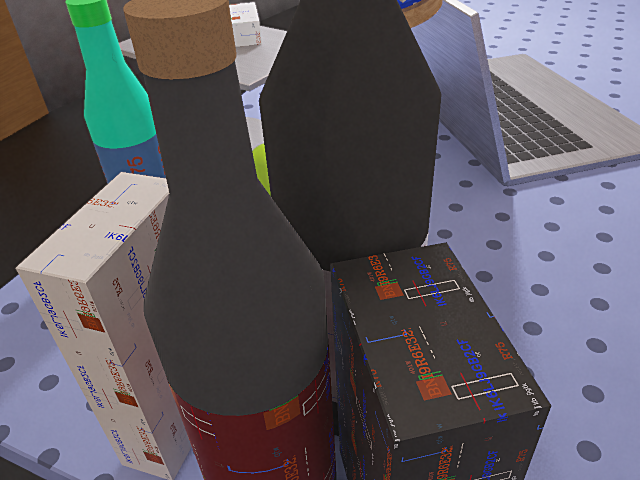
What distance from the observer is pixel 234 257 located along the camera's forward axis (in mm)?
191

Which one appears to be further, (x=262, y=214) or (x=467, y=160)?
(x=467, y=160)

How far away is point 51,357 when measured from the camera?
17.58 inches

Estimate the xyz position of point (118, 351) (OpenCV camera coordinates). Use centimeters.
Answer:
(-10.3, 5.7, 27.8)

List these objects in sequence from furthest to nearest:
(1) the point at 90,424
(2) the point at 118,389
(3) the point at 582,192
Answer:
(3) the point at 582,192 > (1) the point at 90,424 > (2) the point at 118,389

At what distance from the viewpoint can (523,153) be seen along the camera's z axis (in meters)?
0.63

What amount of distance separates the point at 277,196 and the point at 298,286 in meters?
0.08

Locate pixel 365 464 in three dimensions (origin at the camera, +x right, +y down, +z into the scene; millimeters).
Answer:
(22, 109, 264)

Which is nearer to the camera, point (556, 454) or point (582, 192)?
point (556, 454)

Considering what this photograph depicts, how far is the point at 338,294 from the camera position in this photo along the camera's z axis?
0.25 meters

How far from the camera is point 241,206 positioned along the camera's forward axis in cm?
18.9

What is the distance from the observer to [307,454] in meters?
0.26

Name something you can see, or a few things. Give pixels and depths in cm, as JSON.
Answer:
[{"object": "box", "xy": [109, 321], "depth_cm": 26.7}]

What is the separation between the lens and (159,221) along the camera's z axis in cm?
29.5

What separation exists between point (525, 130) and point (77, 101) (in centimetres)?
265.4

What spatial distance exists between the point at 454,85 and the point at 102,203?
43.1 centimetres

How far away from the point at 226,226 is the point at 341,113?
0.08 m

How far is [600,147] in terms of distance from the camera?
2.086 ft
